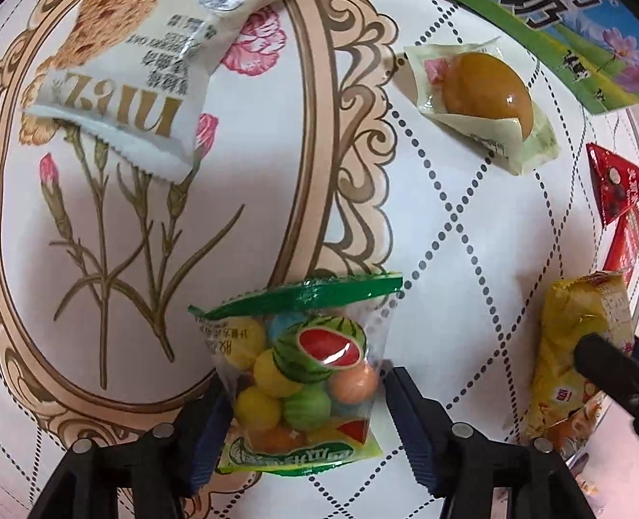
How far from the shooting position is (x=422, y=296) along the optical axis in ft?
0.313

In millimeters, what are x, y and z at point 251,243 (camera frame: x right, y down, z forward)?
(-20, -5, 87)

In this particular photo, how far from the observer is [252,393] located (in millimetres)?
76

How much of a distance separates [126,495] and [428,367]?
0.140m

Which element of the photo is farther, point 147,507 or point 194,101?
point 194,101

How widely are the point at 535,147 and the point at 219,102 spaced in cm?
12.1

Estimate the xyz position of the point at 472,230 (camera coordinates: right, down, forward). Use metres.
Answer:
(0.056, -0.012, 0.098)

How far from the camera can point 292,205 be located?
0.292 feet

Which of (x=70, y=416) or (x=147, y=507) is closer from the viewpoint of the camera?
(x=147, y=507)

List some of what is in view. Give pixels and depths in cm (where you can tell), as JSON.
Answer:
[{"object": "clear gumball bag", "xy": [304, 377]}, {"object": "desk", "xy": [453, 266], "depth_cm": 9.7}]

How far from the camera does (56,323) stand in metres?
0.071

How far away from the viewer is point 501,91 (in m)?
0.080

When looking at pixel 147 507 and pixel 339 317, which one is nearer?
pixel 147 507

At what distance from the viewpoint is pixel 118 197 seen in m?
0.077

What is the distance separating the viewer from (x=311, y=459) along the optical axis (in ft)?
0.243

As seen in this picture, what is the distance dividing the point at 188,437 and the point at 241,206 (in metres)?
0.067

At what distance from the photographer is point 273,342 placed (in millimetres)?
77

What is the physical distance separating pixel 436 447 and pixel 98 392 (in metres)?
0.111
